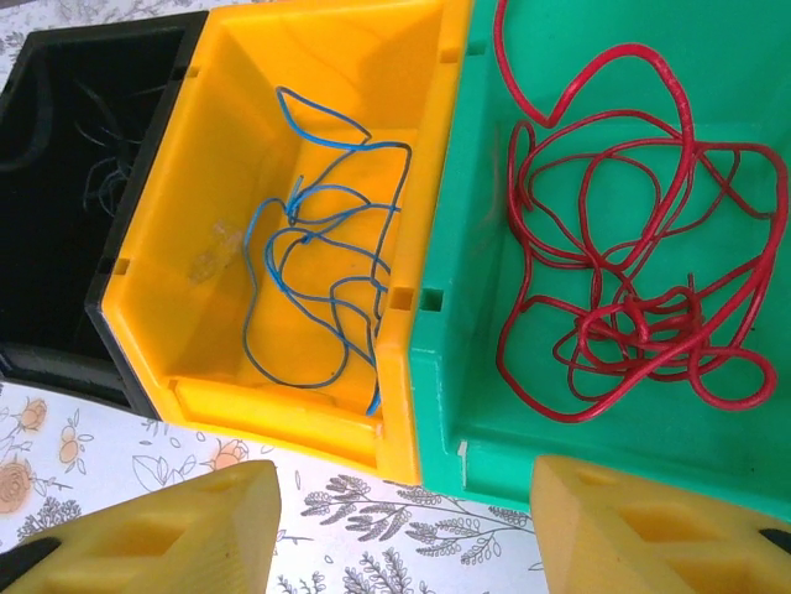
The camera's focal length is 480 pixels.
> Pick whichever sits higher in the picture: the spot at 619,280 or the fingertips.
the spot at 619,280
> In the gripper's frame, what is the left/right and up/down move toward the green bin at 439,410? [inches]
right by 0.5 inches; down by 1.0 inches
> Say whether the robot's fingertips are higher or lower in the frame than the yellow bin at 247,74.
lower
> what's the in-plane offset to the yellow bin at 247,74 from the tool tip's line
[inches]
left by 2.9 inches; up by 2.8 inches
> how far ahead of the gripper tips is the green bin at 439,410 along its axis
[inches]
2.1 inches
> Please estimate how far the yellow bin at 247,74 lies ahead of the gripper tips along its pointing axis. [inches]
7.5 inches
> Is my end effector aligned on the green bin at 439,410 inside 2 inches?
yes
